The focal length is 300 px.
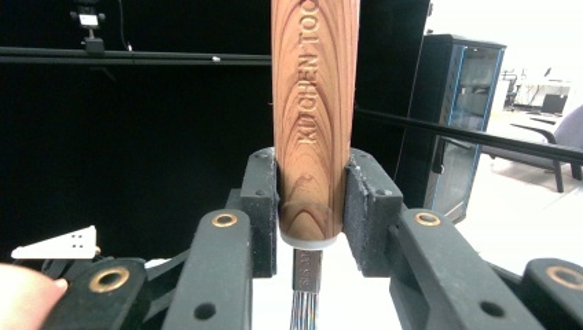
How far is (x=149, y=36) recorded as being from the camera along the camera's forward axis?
3.093 feet

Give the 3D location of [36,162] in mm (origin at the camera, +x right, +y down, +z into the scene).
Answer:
(-750, -9, 874)

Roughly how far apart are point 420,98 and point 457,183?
29.53 inches

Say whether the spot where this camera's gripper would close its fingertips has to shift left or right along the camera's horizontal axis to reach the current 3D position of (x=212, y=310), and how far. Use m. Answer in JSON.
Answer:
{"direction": "left", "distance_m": 0.022}

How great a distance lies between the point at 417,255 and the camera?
0.06 meters

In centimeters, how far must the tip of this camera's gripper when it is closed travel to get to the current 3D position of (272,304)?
40.1

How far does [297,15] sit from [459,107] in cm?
157.5

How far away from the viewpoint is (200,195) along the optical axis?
3.926ft

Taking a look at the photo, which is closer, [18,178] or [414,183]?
[18,178]

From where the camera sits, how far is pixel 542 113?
424.5 cm

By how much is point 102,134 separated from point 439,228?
3.577ft

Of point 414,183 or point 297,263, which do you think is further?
point 414,183

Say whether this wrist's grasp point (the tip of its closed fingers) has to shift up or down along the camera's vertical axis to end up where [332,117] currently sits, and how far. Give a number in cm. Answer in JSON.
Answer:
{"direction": "up", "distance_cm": 2.3}

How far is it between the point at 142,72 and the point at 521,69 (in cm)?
514.2

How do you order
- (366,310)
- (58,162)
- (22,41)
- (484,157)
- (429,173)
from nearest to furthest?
(366,310) < (22,41) < (58,162) < (429,173) < (484,157)

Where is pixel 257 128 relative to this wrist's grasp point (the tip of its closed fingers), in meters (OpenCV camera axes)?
(-0.145, -0.164, 1.140)

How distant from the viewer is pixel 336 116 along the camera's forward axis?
0.301ft

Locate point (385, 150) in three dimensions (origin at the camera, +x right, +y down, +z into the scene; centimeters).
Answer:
(46.3, -7.4, 144.7)

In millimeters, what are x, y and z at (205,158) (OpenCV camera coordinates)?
(-330, -27, 1162)

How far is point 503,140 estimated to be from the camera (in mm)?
915

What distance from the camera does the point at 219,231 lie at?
0.07 meters

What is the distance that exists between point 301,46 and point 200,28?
1.08 metres

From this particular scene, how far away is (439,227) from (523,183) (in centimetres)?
322.7

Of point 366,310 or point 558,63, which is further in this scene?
point 558,63

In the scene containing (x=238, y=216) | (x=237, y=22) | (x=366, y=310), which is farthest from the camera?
(x=237, y=22)

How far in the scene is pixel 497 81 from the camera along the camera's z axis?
1.60 metres

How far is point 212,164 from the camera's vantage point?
118.4 cm
